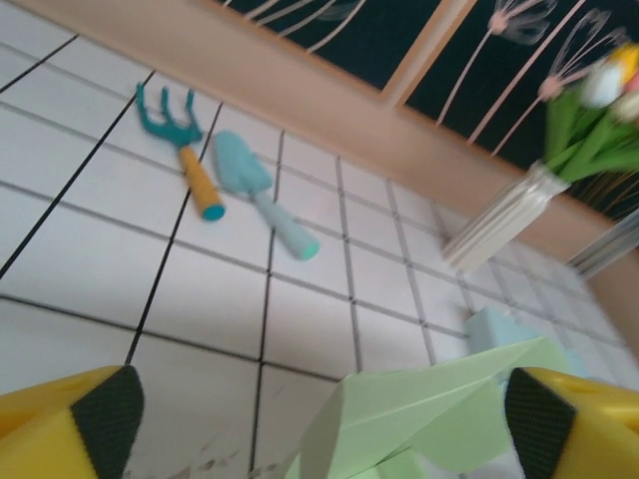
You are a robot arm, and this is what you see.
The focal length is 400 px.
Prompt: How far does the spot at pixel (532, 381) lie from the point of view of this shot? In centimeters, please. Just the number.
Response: 8.2

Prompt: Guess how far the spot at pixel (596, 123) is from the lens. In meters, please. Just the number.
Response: 0.437

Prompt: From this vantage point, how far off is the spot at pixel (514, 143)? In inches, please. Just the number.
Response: 27.2

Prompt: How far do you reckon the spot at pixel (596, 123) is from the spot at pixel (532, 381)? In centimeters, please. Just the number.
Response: 47.3

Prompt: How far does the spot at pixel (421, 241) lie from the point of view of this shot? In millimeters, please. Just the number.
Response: 599

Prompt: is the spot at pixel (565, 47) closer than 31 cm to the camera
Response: No

